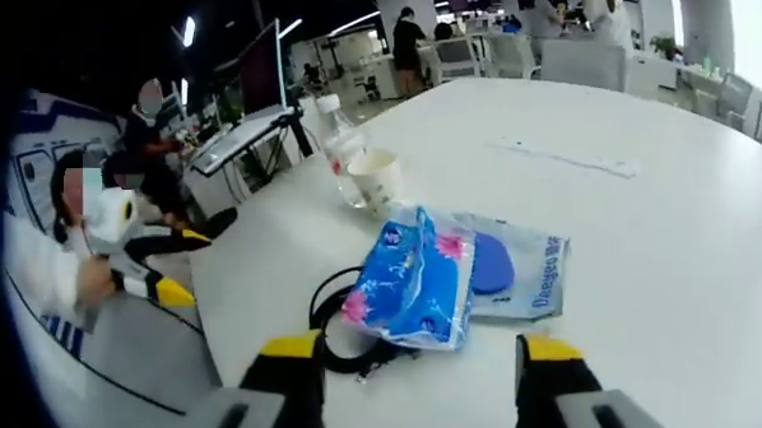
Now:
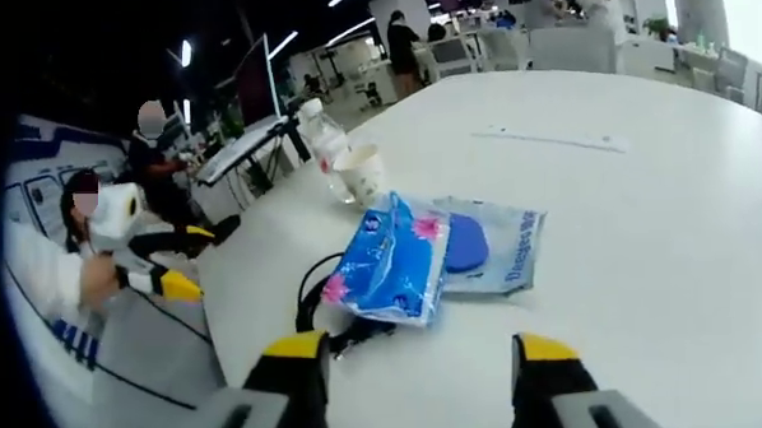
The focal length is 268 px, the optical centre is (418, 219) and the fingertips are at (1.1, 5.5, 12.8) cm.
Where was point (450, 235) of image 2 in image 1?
[475, 255]
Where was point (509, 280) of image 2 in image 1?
[536, 307]
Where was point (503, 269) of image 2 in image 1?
[530, 295]
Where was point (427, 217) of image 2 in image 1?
[450, 234]
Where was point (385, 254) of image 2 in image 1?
[413, 275]
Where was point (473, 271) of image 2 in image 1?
[499, 295]
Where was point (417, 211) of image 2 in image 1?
[440, 227]
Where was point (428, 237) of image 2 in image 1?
[453, 256]
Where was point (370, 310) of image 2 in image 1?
[401, 335]
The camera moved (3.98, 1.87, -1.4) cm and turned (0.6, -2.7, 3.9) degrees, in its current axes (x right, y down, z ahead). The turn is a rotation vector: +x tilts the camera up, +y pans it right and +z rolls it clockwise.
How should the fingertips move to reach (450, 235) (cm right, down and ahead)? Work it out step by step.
Same point in image 1: (475, 255)
Lens distortion: small
Corrected for the turn = (475, 255) rotated by (-0.6, 2.7, -3.9) degrees = (491, 254)
Disparity in x = 491 − 450 = 41 px
Pixels from centre = 491 − 418 = 73 px
Depth = (focal length × move right − pixels from centre × move ahead) / disparity = (268 × 3.98 − 73 × (-1.4)) / 41 = (1066.64 − (-102.2)) / 41 = 1168.84 / 41 = 28.5 cm
Right of the camera = (x − centre x) × depth / focal length = (450 − 418) × 28.5 / 268 = 3.4 cm
Down from the camera = (y − centre y) × depth / focal length = (235 − 219) × 28.5 / 268 = 1.7 cm
Offset = (right, down, depth) − fingertips = (3.4, 1.7, 28.5) − (1.1, 5.5, 12.8) = (2.3, -3.8, 15.7) cm
Between the fingers? no
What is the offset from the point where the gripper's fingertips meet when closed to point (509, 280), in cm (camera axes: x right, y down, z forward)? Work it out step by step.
Same point in image 1: (536, 307)
Lens distortion: too large to triangulate
Estimated depth ≈ 21.6 cm
Right of the camera ≈ 7.8 cm
Down from the camera ≈ 5.2 cm
Offset = (right, down, depth) − fingertips = (7.8, 5.2, 21.6) − (1.1, 5.5, 12.8) = (6.7, -0.3, 8.8) cm
Between the fingers? no
